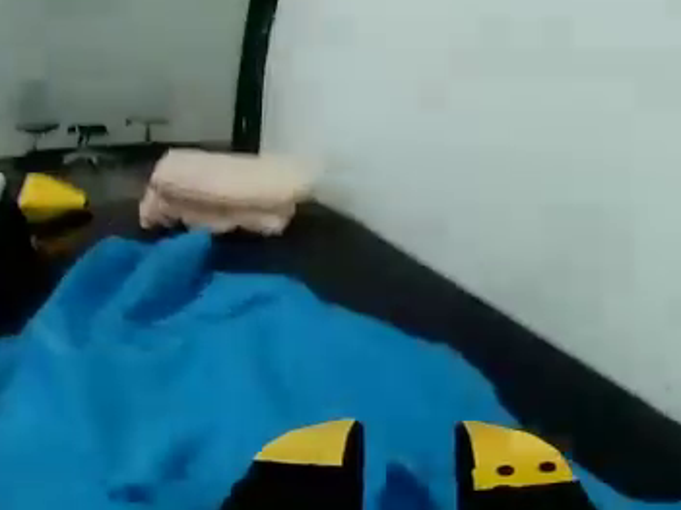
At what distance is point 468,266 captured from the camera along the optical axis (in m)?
0.350

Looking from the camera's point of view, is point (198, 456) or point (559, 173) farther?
point (559, 173)

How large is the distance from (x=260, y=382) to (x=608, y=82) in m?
0.276

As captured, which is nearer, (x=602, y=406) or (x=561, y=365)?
(x=602, y=406)

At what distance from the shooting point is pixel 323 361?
0.217 meters

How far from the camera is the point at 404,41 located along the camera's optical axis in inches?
14.91

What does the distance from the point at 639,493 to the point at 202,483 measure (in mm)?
204

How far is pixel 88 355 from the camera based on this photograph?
0.187 m

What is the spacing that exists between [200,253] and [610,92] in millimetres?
305

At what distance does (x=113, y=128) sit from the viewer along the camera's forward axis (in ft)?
2.134

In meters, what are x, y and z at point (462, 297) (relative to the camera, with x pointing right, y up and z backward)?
(0.098, -0.035, -0.319)

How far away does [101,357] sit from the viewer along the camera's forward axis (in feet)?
0.622

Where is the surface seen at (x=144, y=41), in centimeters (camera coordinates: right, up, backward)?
(-37.0, 36.7, -60.0)

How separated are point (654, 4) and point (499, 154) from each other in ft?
0.559

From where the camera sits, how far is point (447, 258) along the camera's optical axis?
37.3cm

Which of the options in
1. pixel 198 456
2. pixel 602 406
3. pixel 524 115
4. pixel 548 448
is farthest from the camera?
pixel 524 115

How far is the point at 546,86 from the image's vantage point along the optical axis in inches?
9.74

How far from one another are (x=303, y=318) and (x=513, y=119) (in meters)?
0.212

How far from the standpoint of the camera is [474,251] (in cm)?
34.0

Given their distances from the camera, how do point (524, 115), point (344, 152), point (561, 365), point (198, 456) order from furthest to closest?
point (344, 152)
point (524, 115)
point (561, 365)
point (198, 456)

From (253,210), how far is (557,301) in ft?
0.939

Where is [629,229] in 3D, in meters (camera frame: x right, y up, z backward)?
(0.180, 0.014, -0.210)

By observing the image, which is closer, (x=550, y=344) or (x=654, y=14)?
(x=654, y=14)
